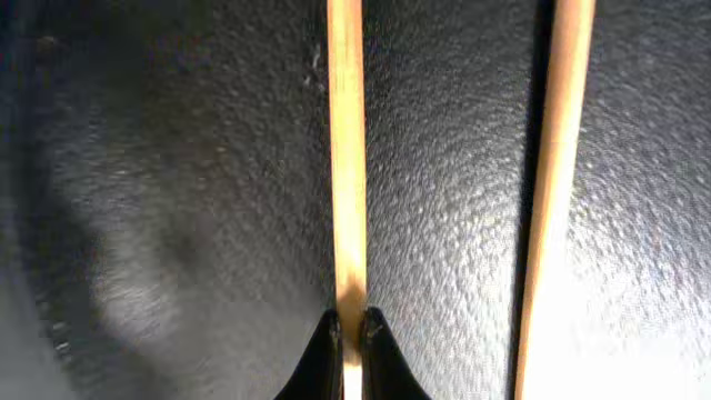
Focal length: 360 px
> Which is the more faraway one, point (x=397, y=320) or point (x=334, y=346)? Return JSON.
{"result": "point (x=397, y=320)"}
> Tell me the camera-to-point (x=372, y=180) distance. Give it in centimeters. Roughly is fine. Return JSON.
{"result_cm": 8}
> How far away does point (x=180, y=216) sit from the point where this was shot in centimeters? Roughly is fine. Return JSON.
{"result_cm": 9}
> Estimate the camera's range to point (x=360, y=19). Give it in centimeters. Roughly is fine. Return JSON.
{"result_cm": 7}
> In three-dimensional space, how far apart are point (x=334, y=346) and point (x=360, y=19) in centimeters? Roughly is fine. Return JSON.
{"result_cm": 7}
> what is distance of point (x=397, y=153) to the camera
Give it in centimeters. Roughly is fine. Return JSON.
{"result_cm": 8}
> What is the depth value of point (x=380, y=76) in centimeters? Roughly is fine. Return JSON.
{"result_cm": 7}
